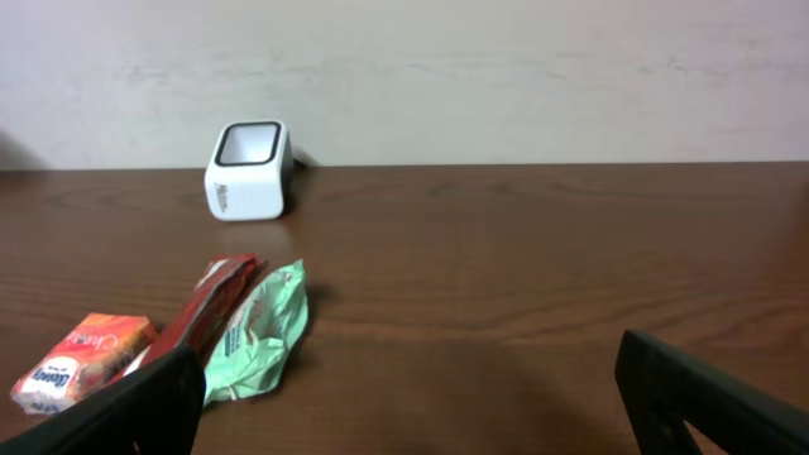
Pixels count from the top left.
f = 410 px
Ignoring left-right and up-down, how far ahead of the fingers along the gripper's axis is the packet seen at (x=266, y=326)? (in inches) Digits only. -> 6.3
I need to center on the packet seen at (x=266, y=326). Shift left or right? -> left
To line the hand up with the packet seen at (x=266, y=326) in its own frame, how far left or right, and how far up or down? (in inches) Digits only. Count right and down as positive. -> -3.8, 4.4
